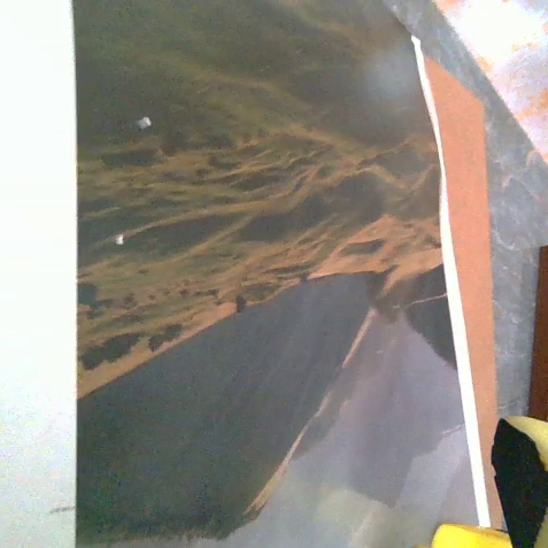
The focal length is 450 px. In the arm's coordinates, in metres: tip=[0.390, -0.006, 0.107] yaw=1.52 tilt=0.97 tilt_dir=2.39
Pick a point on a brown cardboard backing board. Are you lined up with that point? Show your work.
Brown cardboard backing board: at (462, 205)
Spot straight below the gripper: (143, 418)
Offset right in the image ~ 0.233 m
Offset up in the image ~ 0.139 m
Image right, in the arm's axes = (cos(yaw), sin(yaw)) = (cos(1.52), sin(1.52)) = (0.051, 0.999)
Image up, in the arm's axes = (-sin(yaw), cos(yaw)) = (-0.999, 0.051)
Move = offset right * image right + offset up * image up = 0.233 * (0.051, 0.999) + 0.139 * (-0.999, 0.051) = (-0.127, 0.240) m
Target = tip + move = (0.390, -0.006) + (-0.127, 0.240) = (0.263, 0.234) m
Length of the move = sqrt((-0.127)**2 + 0.240**2) = 0.272 m
Lined up (within 0.02 m)? 0.272 >= 0.02, so no
